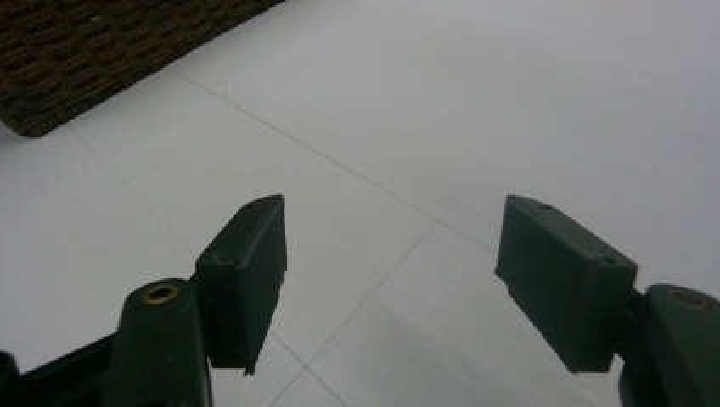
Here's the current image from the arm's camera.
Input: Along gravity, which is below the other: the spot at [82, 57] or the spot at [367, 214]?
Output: the spot at [367, 214]
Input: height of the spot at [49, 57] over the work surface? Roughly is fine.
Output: 4 centimetres
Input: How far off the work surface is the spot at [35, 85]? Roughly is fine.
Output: 3 centimetres
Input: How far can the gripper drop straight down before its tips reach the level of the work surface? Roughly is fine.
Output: 6 centimetres
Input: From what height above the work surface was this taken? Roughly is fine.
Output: 16 centimetres
